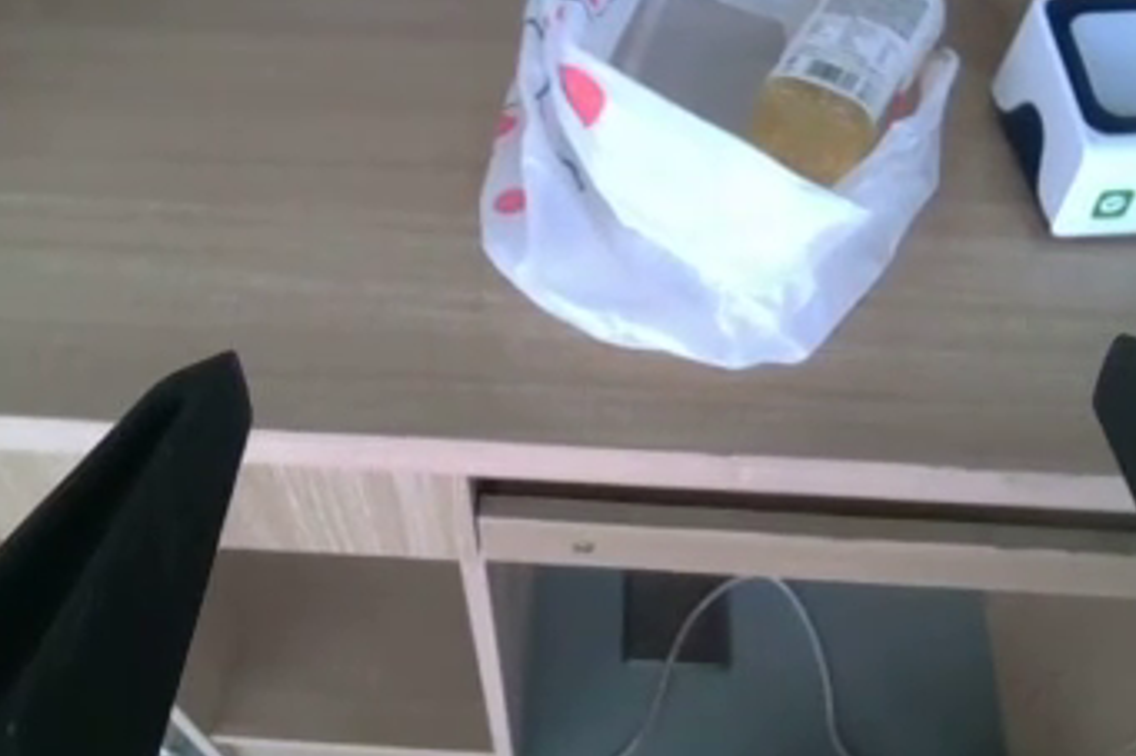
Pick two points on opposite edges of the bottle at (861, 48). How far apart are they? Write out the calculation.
Physical span ≈ 6.0 cm
Edges: (809, 17), (911, 78)
Span in the image = √((911 − 809)² + (78 − 17)²) = 119 px
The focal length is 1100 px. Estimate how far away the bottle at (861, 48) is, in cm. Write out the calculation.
Depth = focal length × physical span / span in the image = 1100 × 6.0 / 119 = 55.5 cm
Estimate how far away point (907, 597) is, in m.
1.23
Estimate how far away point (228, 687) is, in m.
1.04
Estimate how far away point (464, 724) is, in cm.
103.3
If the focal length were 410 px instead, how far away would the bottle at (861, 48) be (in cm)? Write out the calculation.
Depth = focal length × physical span / span in the image = 410 × 6.0 / 119 = 20.7 cm
